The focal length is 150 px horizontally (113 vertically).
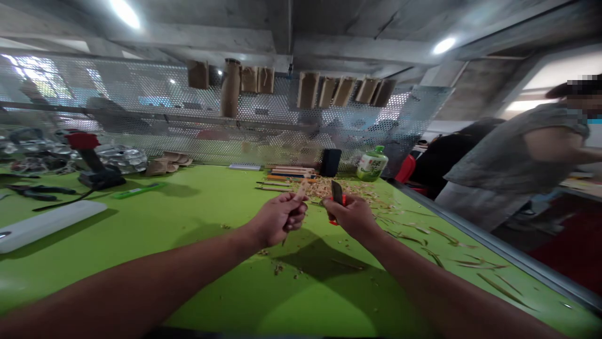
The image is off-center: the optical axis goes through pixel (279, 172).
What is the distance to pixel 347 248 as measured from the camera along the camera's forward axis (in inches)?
12.56

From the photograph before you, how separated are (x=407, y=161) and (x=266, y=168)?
4.714ft

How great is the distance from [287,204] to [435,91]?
2.555 feet

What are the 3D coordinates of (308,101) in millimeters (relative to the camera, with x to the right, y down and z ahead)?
(107, -352, 560)

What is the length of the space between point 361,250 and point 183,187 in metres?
0.56

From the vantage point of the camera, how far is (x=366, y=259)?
0.29 meters

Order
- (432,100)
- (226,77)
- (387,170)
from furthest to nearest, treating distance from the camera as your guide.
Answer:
(387,170) > (432,100) > (226,77)

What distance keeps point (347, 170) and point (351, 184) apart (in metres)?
0.20

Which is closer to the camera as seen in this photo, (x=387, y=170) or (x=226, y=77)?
(x=226, y=77)

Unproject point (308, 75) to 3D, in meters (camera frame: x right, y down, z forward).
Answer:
(0.101, -0.442, 0.516)

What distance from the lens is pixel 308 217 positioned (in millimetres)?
409

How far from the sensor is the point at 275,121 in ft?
13.51

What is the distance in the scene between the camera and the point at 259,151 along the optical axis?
0.89 m

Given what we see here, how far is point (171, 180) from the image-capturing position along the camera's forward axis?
56.5 cm

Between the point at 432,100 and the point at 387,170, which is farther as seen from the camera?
the point at 387,170

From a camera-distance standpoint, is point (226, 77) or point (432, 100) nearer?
point (226, 77)

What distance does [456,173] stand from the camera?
2.974 ft

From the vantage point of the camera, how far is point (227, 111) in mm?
546

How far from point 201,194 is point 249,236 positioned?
1.068 ft

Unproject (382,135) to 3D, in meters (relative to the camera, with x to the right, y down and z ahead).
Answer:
(0.459, -0.215, 0.660)

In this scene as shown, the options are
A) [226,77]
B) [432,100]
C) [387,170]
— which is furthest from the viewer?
[387,170]

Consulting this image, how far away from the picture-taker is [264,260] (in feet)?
0.91

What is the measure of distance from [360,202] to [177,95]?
30.250ft
